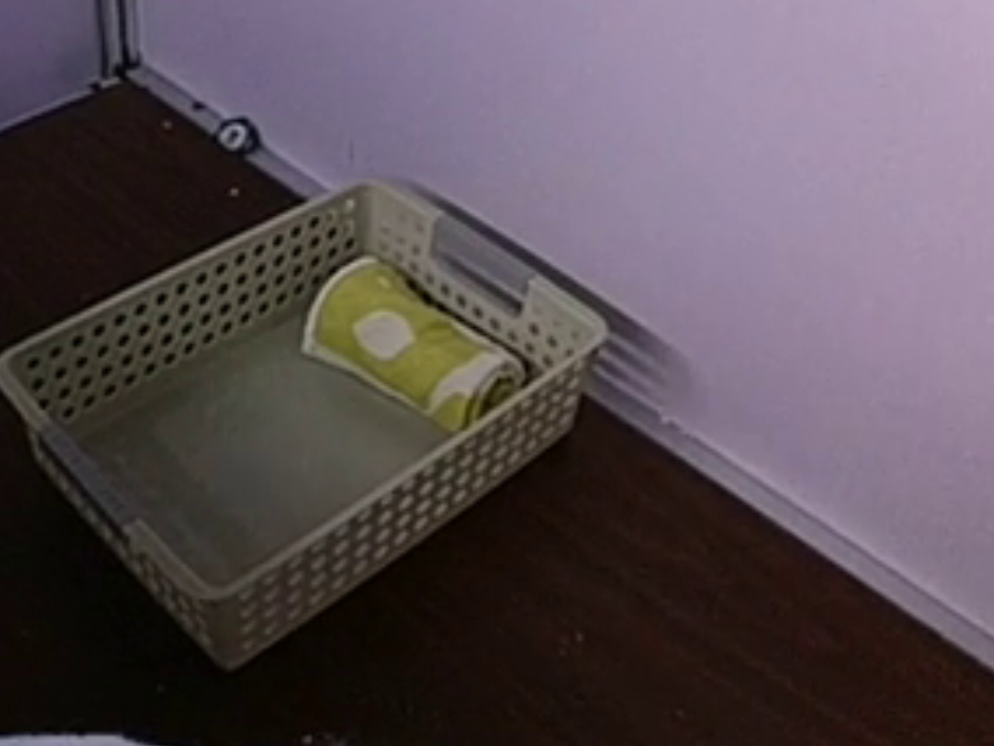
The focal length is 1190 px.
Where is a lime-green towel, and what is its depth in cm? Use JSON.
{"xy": [411, 341], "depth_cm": 70.3}
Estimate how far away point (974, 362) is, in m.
0.559
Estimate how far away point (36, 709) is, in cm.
54.6
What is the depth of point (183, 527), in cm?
64.1
